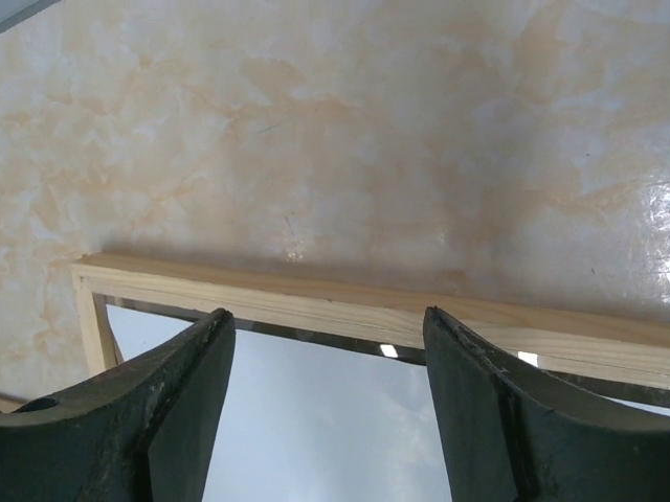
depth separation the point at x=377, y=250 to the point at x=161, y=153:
31 mm
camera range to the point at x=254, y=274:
210 mm
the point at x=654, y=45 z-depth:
132 mm
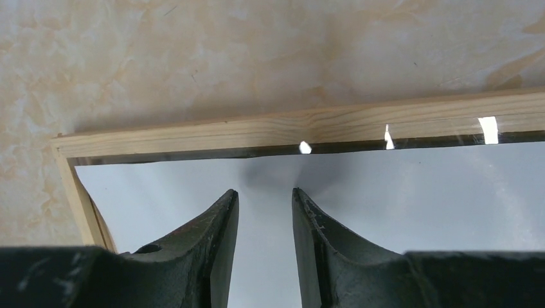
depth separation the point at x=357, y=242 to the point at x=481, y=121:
28 mm
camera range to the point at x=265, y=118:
137 mm
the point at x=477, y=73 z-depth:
119 mm
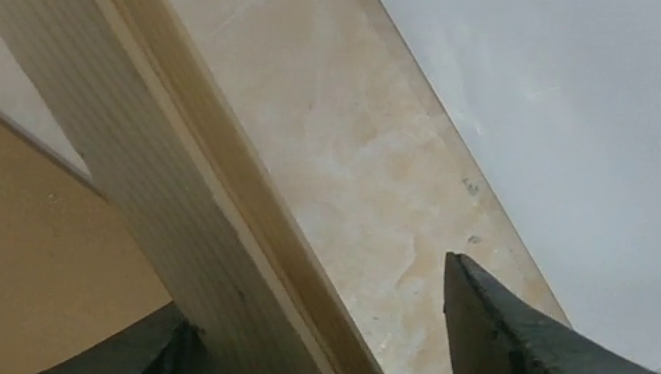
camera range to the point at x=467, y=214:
267 mm
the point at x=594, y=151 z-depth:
257 mm
